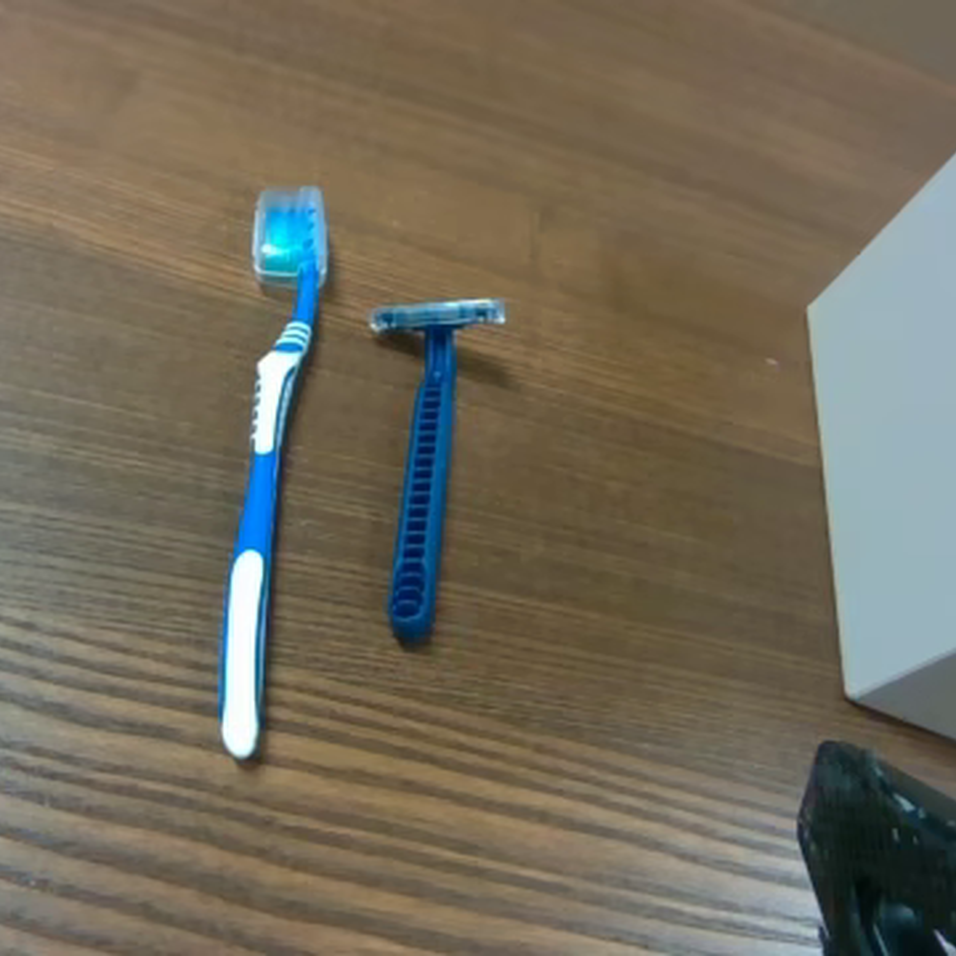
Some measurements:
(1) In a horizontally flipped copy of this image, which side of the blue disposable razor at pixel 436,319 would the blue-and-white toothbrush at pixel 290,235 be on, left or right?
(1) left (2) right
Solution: 2
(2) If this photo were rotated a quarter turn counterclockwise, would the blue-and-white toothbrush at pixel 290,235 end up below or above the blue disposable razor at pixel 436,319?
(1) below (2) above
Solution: 1
